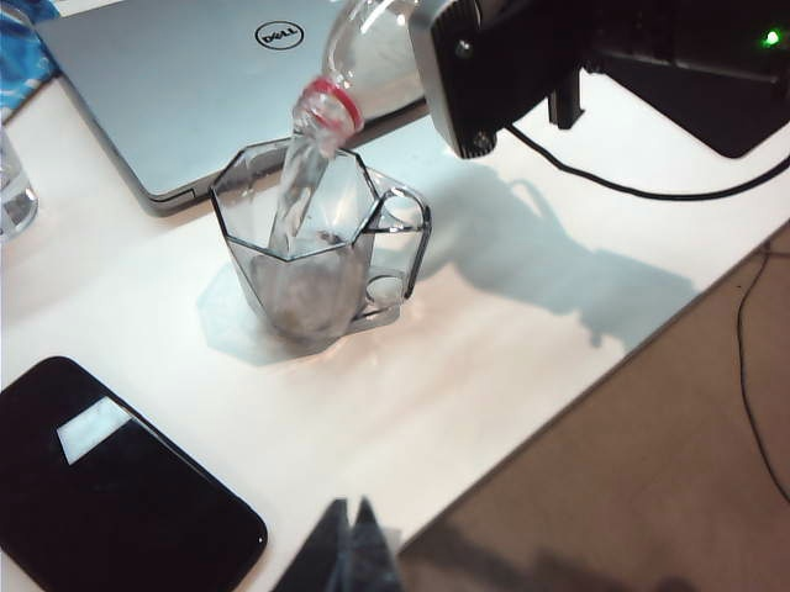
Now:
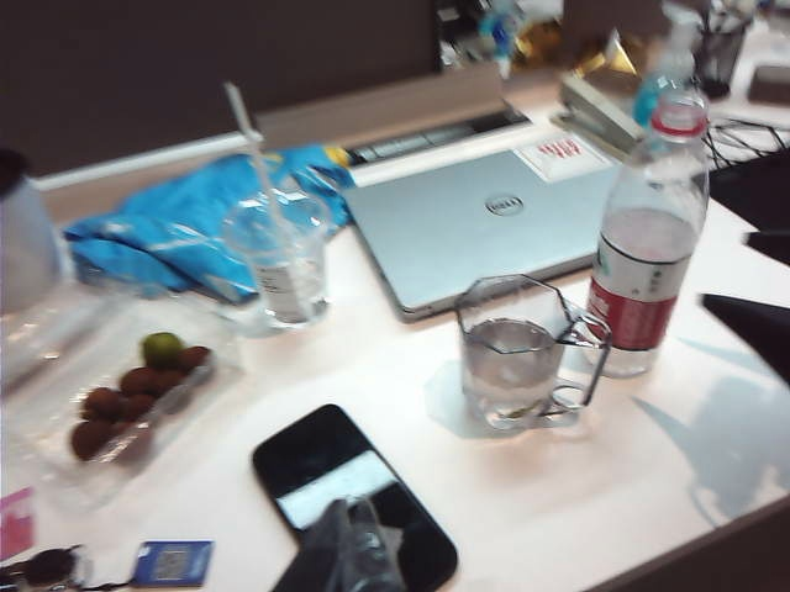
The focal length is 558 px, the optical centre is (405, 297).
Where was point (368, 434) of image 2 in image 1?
[117, 389]
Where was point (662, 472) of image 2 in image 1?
[498, 361]
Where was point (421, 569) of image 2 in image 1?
[218, 563]
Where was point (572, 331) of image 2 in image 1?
[381, 212]
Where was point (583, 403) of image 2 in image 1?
[404, 295]
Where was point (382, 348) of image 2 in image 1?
[128, 258]
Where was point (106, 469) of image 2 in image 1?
out of view
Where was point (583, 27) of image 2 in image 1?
out of view
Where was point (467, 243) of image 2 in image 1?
[233, 92]
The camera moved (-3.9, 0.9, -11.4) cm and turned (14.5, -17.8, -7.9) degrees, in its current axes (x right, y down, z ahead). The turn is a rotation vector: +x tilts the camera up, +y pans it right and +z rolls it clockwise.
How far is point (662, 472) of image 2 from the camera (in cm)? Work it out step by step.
Match in image 1: (498, 361)
Lens distortion: small
Corrected for the turn = (498, 361) rotated by (-14.5, 17.8, 7.9) degrees = (684, 557)
Shift in y = 557 - 472 = 85 px
Pixels from centre = 557 - 297 = 260 px
Depth = (focal length * move down - pixels from centre * move ahead) / shift = (558 * 0.9 - 260 * (-11.4)) / 85 = (502.2 - (-2964)) / 85 = 3466.2 / 85 = 40.8 cm
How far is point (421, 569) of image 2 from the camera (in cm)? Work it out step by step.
Match in image 1: (218, 563)
Lens distortion: small
Corrected for the turn = (218, 563) rotated by (-14.5, 17.8, 7.9) degrees = (336, 716)
Shift in y = 716 - 569 = 147 px
Pixels from centre = 716 - 297 = 419 px
Depth = (focal length * move down - pixels from centre * move ahead) / shift = (558 * 0.9 - 419 * (-11.4)) / 147 = (502.2 - (-4776.6)) / 147 = 5278.8 / 147 = 35.9 cm
